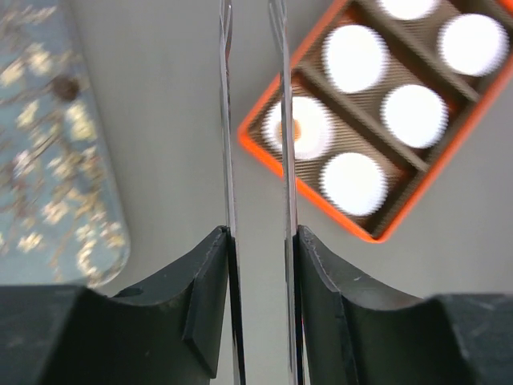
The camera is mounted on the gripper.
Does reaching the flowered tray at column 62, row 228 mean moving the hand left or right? Left.
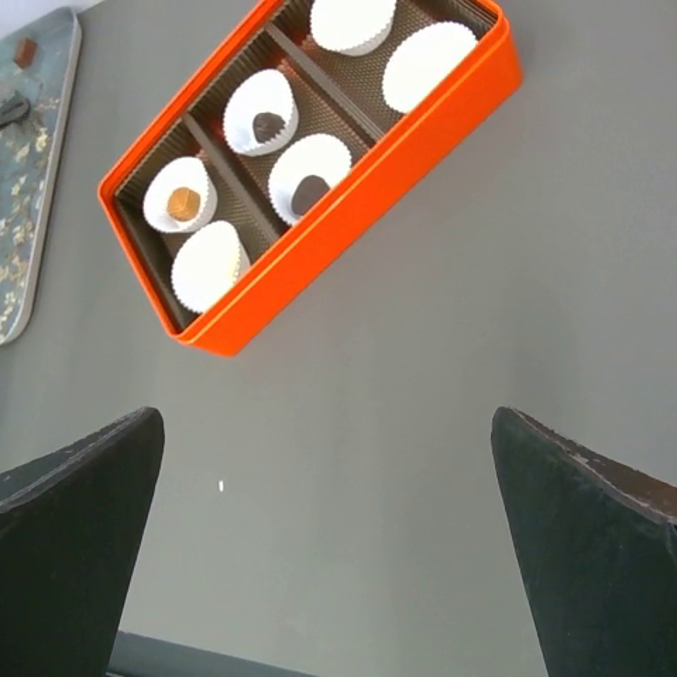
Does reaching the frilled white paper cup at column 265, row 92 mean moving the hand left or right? Left.
